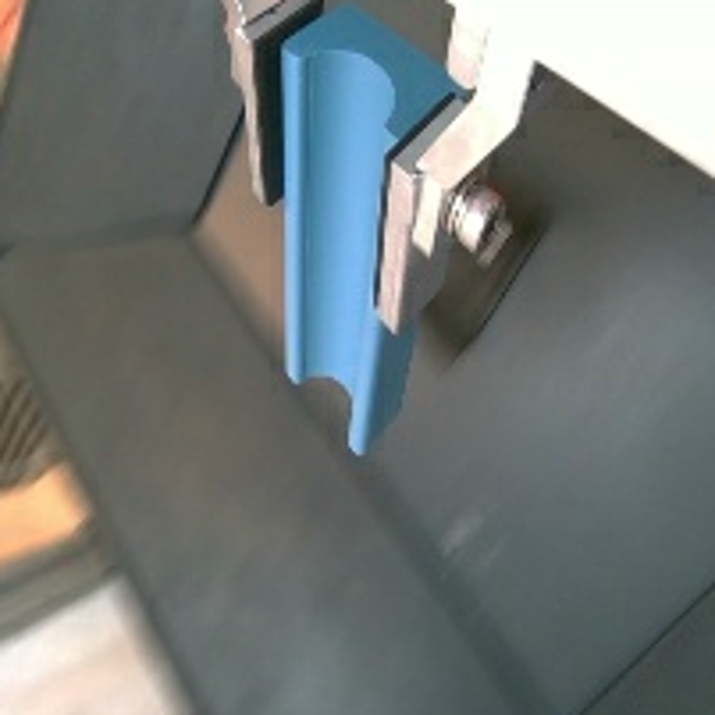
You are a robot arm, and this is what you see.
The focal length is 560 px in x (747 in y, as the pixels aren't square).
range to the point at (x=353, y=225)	6.1 in.
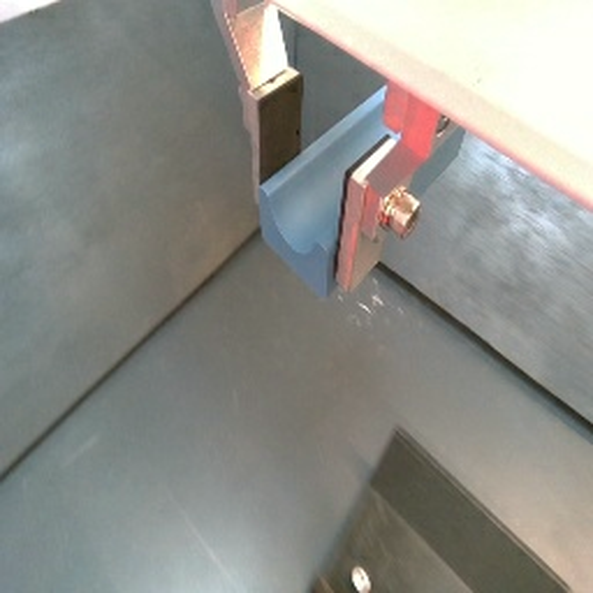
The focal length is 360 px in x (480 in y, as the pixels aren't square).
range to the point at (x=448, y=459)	11.2 in.
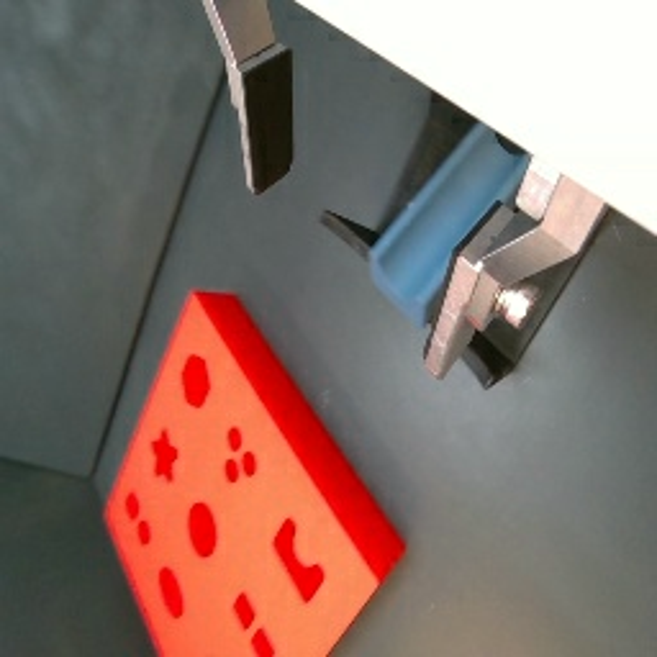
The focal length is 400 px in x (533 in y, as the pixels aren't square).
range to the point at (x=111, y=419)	20.2 in.
